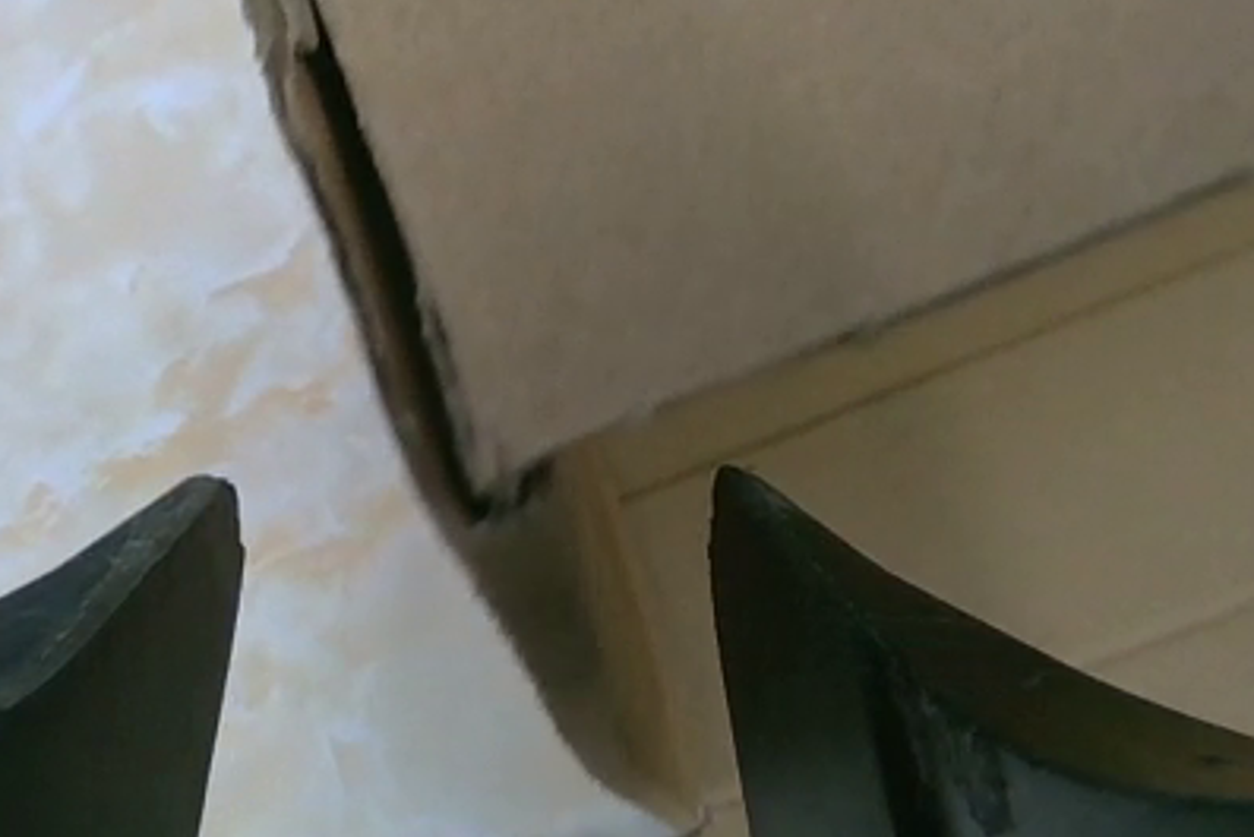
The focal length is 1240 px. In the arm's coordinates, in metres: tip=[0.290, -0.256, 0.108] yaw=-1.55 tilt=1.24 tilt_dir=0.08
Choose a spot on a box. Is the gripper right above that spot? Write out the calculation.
Box: pixel (1072, 326)
Spot straight below the gripper: (549, 617)
Gap right in the picture ≈ 0.101 m
Gap up in the picture ≈ 0.052 m
Picture right, in the arm's axes = (cos(yaw), sin(yaw)) = (cos(-1.55), sin(-1.55)) = (0.021, -1.000)
Picture up, in the arm's axes = (-sin(yaw), cos(yaw)) = (1.000, 0.021)
Move = gap right × picture right + gap up × picture up = 0.101 × (0.021, -1.000) + 0.052 × (1.000, 0.021) = (0.054, -0.100) m
Goal = tip + move = (0.290, -0.256) + (0.054, -0.100) = (0.344, -0.356) m
Length of the move = √(0.054² + (-0.100)²) = 0.114 m
Lined up (within 0.02 m)? 0.114 ≥ 0.02, so no
